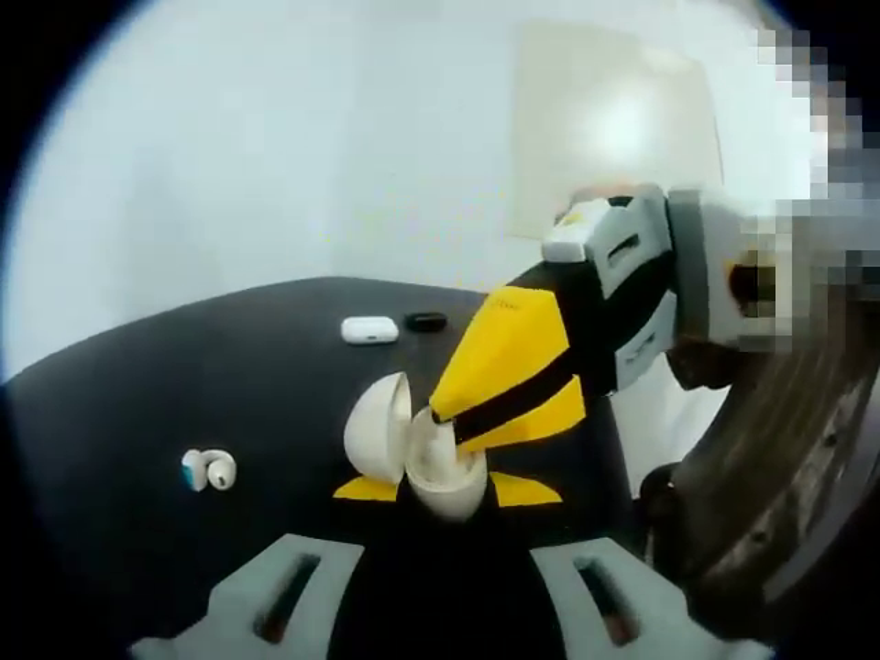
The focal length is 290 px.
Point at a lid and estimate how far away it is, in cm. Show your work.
Location: (376, 426)
Opposite edges: (346, 421), (408, 430)
Span in pixels = √((408 - 346)² + (430 - 421)²) = 63 px
Real span ≈ 2.0 cm
Depth = focal length · real span / span in pixels = 290 · 2.0 / 63 = 9.2 cm
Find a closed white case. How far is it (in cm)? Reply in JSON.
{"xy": [369, 327], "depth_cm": 29.9}
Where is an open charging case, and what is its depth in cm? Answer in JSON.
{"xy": [442, 466], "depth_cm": 8.6}
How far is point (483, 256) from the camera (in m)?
0.706
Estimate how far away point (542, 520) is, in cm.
6.9
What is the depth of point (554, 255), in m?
0.104
